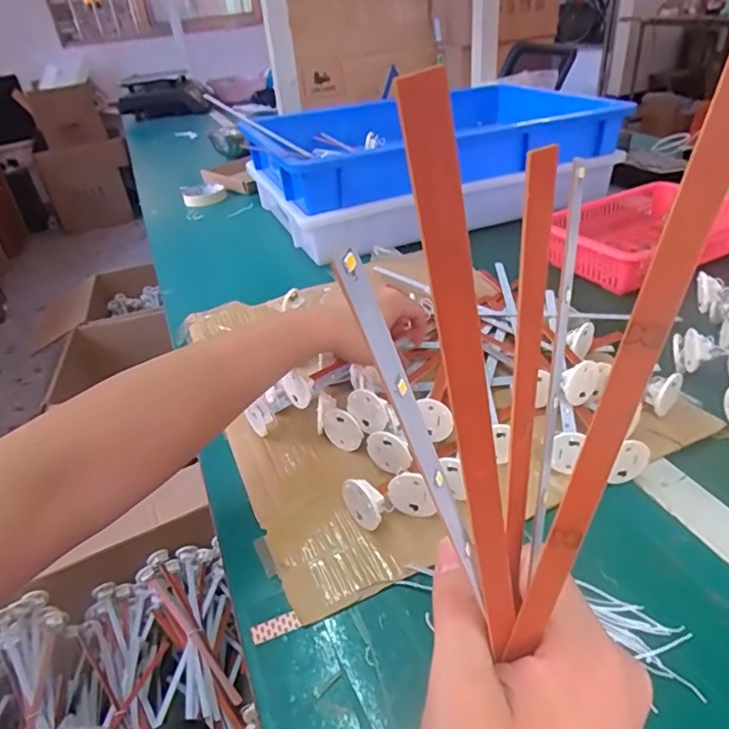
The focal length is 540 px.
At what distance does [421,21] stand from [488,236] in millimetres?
739

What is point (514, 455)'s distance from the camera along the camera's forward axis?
0.157 metres

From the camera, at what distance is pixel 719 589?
332 millimetres

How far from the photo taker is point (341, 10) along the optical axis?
1155 millimetres

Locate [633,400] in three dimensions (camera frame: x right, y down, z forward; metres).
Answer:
(0.070, 0.009, 0.142)

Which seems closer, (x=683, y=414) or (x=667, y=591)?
(x=667, y=591)

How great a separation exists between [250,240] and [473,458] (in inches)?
42.37

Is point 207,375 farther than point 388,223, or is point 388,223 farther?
point 388,223

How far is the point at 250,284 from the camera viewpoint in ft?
4.290

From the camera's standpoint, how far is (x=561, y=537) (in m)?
0.163

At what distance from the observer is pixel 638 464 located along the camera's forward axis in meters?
0.398

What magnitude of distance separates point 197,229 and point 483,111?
61.0cm

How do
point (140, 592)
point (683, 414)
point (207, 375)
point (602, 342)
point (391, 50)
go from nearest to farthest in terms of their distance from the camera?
point (207, 375) → point (683, 414) → point (602, 342) → point (140, 592) → point (391, 50)

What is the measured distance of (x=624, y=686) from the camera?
175mm

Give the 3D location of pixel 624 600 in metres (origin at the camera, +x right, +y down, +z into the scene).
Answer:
(0.161, 0.146, 0.336)

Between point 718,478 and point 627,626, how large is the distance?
167mm

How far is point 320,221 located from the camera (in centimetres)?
71.4

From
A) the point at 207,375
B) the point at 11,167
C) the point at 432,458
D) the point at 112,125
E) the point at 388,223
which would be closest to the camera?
the point at 432,458

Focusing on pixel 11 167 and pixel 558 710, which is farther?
pixel 11 167

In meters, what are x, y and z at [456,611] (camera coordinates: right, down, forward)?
(0.033, 0.088, 0.192)

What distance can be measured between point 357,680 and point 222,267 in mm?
1046

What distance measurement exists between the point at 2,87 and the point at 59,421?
2.230 metres

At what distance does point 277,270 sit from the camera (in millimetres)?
1269
